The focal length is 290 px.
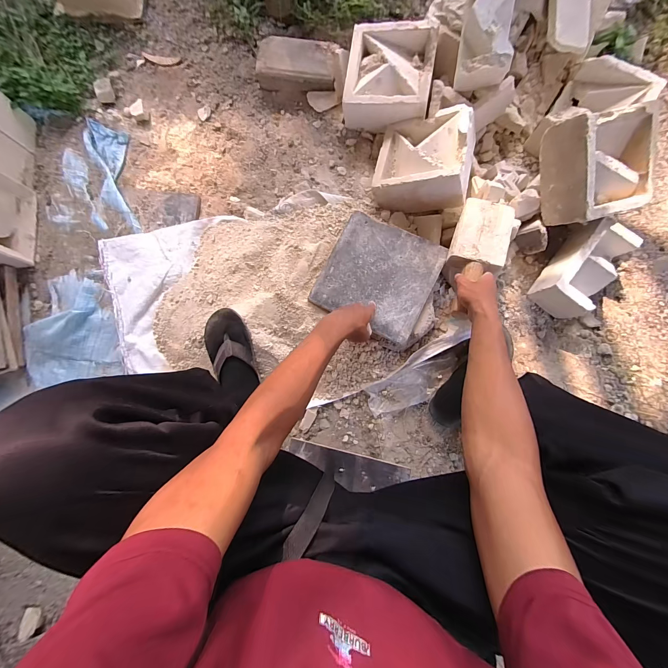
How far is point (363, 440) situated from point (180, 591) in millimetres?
533

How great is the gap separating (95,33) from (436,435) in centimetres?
148.8

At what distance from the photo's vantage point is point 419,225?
2.373 feet

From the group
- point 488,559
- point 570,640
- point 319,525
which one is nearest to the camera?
point 570,640

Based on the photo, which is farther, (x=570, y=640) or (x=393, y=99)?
(x=393, y=99)

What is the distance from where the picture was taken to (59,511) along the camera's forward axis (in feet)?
0.707

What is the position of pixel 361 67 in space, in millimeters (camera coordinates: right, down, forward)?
(68, -655, 716)

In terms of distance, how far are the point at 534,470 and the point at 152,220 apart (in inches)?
36.95

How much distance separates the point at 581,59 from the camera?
71.9 centimetres

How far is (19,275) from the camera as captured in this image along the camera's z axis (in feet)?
2.396

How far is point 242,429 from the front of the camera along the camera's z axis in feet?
1.068

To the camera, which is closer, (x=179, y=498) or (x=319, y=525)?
(x=179, y=498)

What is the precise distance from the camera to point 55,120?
81.0 centimetres

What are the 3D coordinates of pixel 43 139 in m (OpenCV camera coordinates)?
(-0.795, -0.531, 0.798)

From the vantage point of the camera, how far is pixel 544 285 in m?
0.672

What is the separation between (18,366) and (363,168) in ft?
3.205

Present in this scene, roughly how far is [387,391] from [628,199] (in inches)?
26.57

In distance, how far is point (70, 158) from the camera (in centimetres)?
79.6

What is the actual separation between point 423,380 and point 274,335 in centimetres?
36.6

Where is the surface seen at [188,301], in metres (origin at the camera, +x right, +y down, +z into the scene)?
(-0.358, -0.080, 0.717)

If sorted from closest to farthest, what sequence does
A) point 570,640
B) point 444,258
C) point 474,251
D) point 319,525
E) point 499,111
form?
point 570,640, point 319,525, point 474,251, point 444,258, point 499,111

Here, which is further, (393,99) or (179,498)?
(393,99)

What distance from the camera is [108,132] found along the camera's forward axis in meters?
0.808
